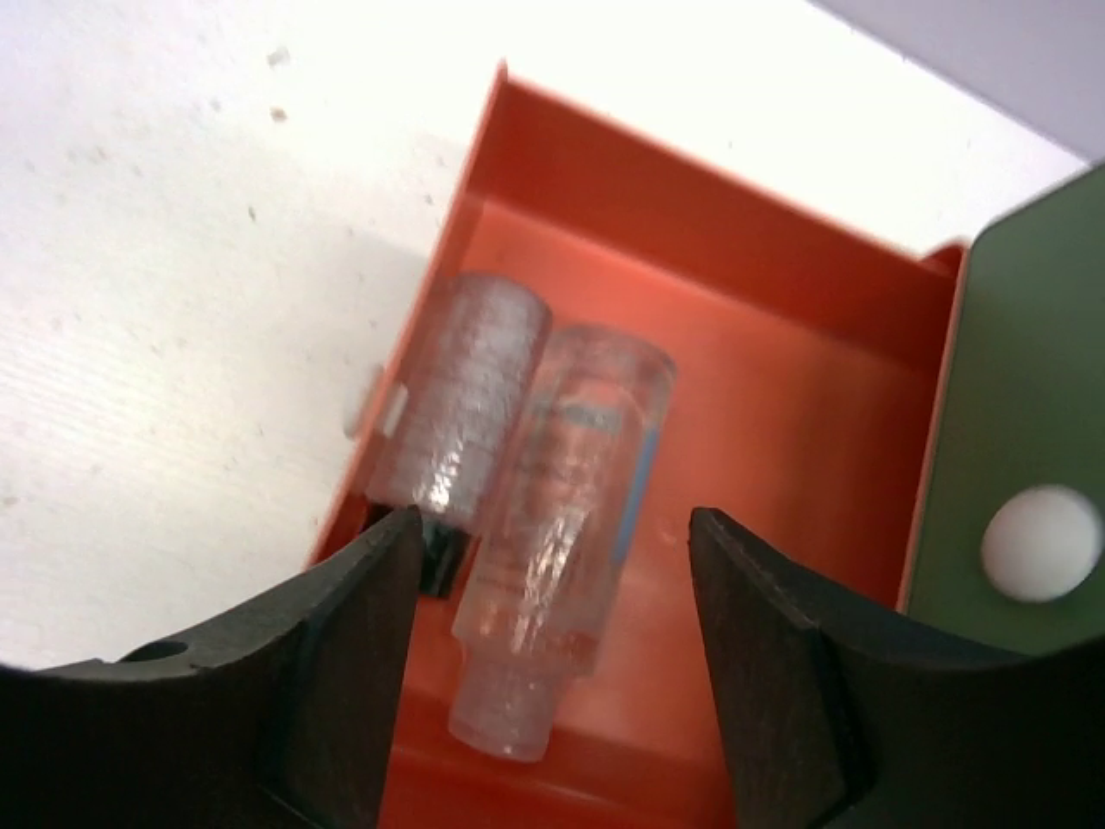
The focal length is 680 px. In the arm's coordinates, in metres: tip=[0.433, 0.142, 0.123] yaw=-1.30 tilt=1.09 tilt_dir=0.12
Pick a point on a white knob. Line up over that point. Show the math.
White knob: pixel (1040, 543)
Where the gripper would land: (515, 535)
Gap right in the picture ≈ 0.084 m
Gap up in the picture ≈ -0.006 m
Picture right, in the arm's axes = (cos(yaw), sin(yaw)) = (cos(-1.30), sin(-1.30)) = (0.267, -0.964)
Picture up, in the arm's axes = (-sin(yaw), cos(yaw)) = (0.964, 0.267)
Move = gap right × picture right + gap up × picture up = 0.084 × (0.267, -0.964) + (-0.006) × (0.964, 0.267) = (0.017, -0.083) m
New position = tip + move = (0.433, 0.142) + (0.017, -0.083) = (0.450, 0.059) m
Distance to move = √(0.017² + (-0.083)²) = 0.085 m
Lined up already (within 0.02 m)? 0.085 ≥ 0.02, so no
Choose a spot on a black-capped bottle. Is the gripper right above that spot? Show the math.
Black-capped bottle: pixel (461, 398)
Where the gripper would land: (515, 535)
Gap right in the picture ≈ -0.016 m
Gap up in the picture ≈ 0.038 m
Picture right, in the arm's axes = (cos(yaw), sin(yaw)) = (cos(-1.30), sin(-1.30)) = (0.267, -0.964)
Picture up, in the arm's axes = (-sin(yaw), cos(yaw)) = (0.964, 0.267)
Move = gap right × picture right + gap up × picture up = -0.016 × (0.267, -0.964) + 0.038 × (0.964, 0.267) = (0.032, 0.026) m
New position = tip + move = (0.433, 0.142) + (0.032, 0.026) = (0.465, 0.168) m
Distance to move = √(0.032² + 0.026²) = 0.041 m
Lined up (within 0.02 m)? 0.041 ≥ 0.02, so no
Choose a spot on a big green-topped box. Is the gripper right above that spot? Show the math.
Big green-topped box: pixel (1019, 382)
Where the gripper would land: (515, 535)
Gap right in the picture ≈ 0.101 m
Gap up in the picture ≈ 0.030 m
Picture right, in the arm's axes = (cos(yaw), sin(yaw)) = (cos(-1.30), sin(-1.30)) = (0.267, -0.964)
Picture up, in the arm's axes = (-sin(yaw), cos(yaw)) = (0.964, 0.267)
Move = gap right × picture right + gap up × picture up = 0.101 × (0.267, -0.964) + 0.030 × (0.964, 0.267) = (0.056, -0.089) m
New position = tip + move = (0.433, 0.142) + (0.056, -0.089) = (0.489, 0.053) m
Distance to move = √(0.056² + (-0.089)²) = 0.105 m
Lined up (within 0.02 m)? 0.105 ≥ 0.02, so no
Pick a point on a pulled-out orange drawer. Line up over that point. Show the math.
Pulled-out orange drawer: pixel (726, 225)
Where the gripper would land: (515, 535)
Gap right in the picture ≈ 0.065 m
Gap up in the picture ≈ 0.097 m
Picture right, in the arm's axes = (cos(yaw), sin(yaw)) = (cos(-1.30), sin(-1.30)) = (0.267, -0.964)
Picture up, in the arm's axes = (-sin(yaw), cos(yaw)) = (0.964, 0.267)
Move = gap right × picture right + gap up × picture up = 0.065 × (0.267, -0.964) + 0.097 × (0.964, 0.267) = (0.111, -0.037) m
New position = tip + move = (0.433, 0.142) + (0.111, -0.037) = (0.544, 0.105) m
Distance to move = √(0.111² + (-0.037)²) = 0.117 m
Lined up already (within 0.02 m)? 0.117 ≥ 0.02, so no
